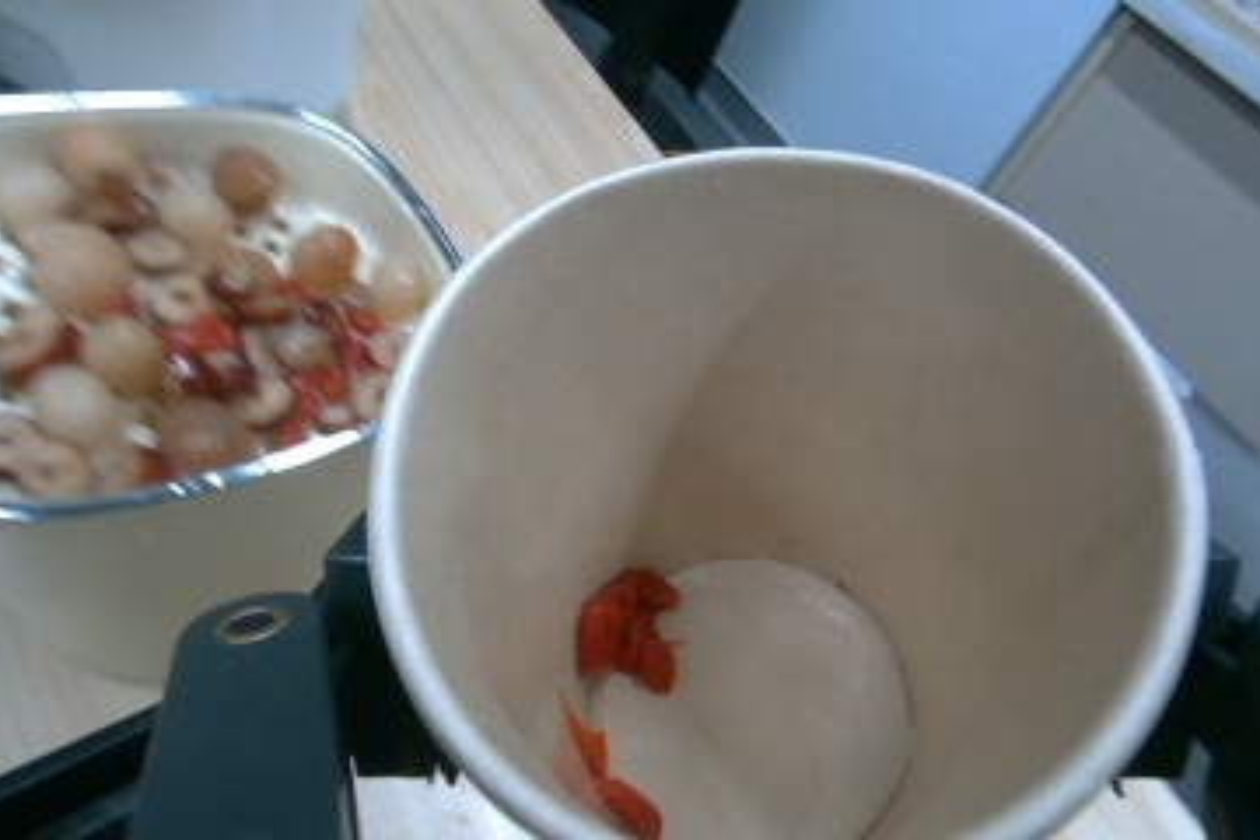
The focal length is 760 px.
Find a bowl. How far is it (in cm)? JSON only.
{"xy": [768, 358], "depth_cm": 12.3}
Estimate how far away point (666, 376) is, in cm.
12.1
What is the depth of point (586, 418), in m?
0.113
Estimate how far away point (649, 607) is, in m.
0.158
